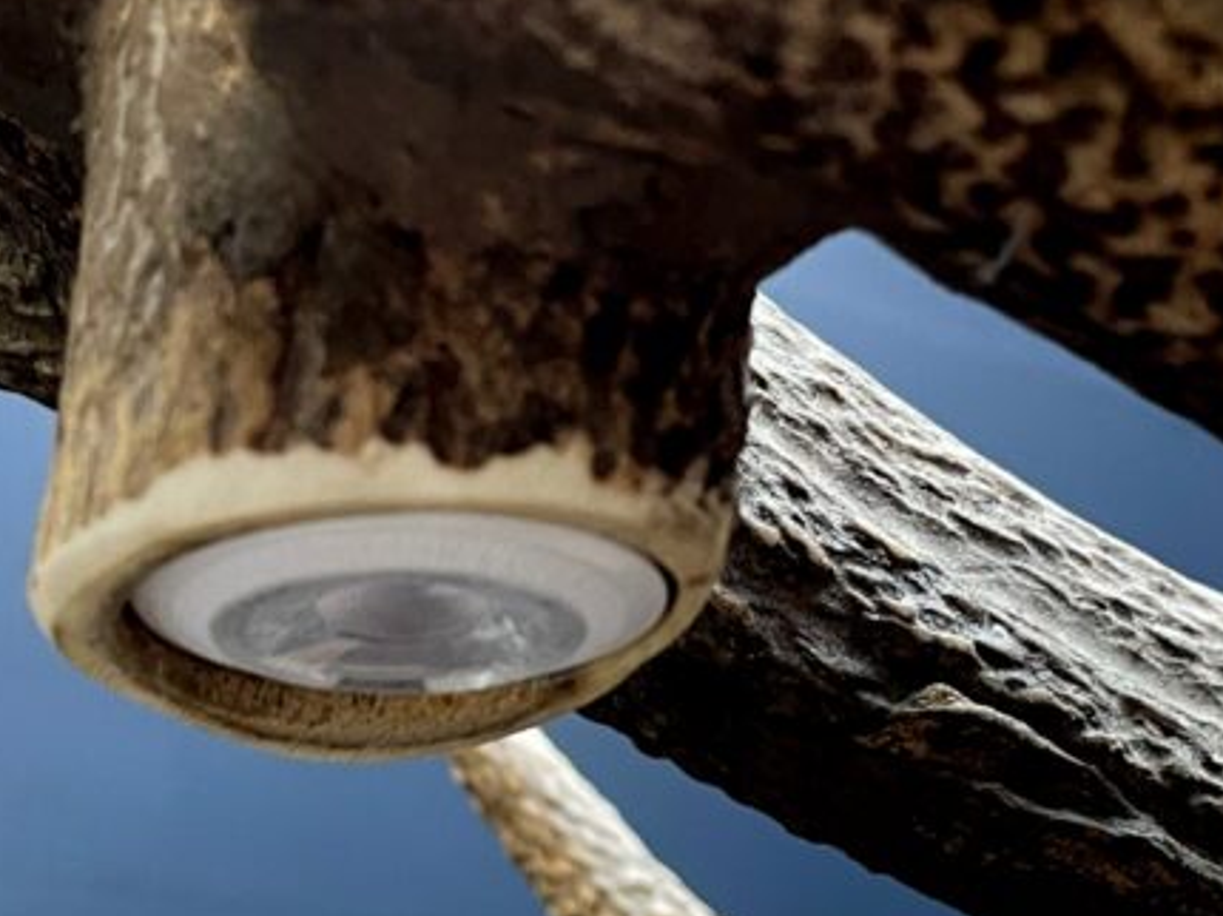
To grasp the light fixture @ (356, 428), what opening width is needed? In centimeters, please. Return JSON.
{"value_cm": 4.6}
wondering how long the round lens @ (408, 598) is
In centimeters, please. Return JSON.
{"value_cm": 3.6}
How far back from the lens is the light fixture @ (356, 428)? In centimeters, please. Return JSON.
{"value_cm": 25.8}
